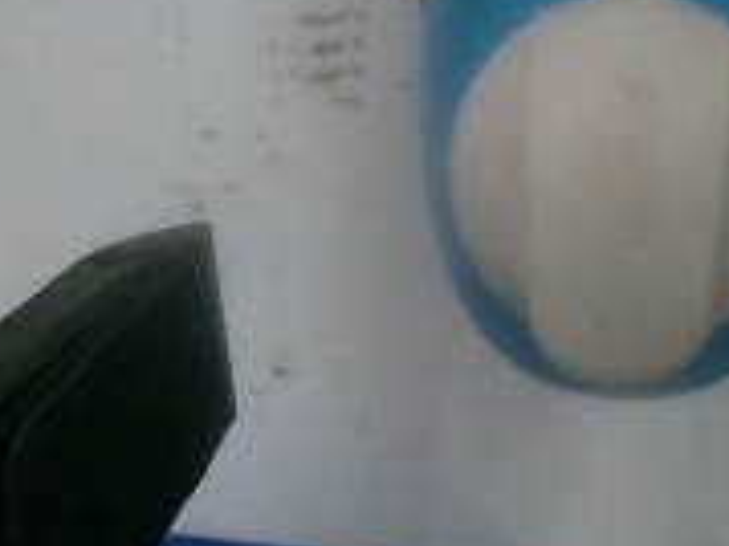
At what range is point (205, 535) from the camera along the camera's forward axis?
0.415 m

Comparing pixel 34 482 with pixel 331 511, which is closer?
pixel 34 482

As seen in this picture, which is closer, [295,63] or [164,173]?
[295,63]

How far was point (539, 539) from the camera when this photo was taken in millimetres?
369

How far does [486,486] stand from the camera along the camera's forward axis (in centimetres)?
37.2

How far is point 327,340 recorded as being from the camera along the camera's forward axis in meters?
0.381

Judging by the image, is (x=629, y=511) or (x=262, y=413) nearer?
(x=629, y=511)

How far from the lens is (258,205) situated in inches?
14.92

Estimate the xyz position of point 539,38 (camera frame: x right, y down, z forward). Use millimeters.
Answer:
(16, -22, 80)

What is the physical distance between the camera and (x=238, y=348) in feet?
1.291

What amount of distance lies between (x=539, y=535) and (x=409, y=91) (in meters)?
0.191

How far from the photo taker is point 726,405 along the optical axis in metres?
0.335

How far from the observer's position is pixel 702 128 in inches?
2.84

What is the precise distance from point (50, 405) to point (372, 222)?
0.972ft

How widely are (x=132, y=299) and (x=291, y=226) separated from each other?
0.961 feet

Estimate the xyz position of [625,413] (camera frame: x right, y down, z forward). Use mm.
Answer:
(105, 57, 349)

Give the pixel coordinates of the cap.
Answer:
[629,201]
